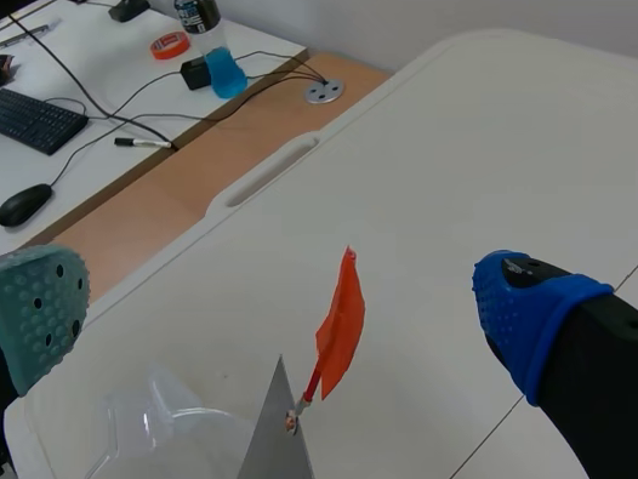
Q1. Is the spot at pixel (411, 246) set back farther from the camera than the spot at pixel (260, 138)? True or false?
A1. false

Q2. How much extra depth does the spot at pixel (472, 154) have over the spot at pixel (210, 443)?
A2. 0.096 meters

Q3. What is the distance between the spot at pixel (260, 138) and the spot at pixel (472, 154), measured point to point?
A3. 0.521 meters

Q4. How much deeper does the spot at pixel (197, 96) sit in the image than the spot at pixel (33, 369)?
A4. 0.862 meters

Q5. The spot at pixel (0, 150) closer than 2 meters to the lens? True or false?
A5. true

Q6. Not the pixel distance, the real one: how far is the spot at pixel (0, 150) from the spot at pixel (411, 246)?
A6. 1.045 meters

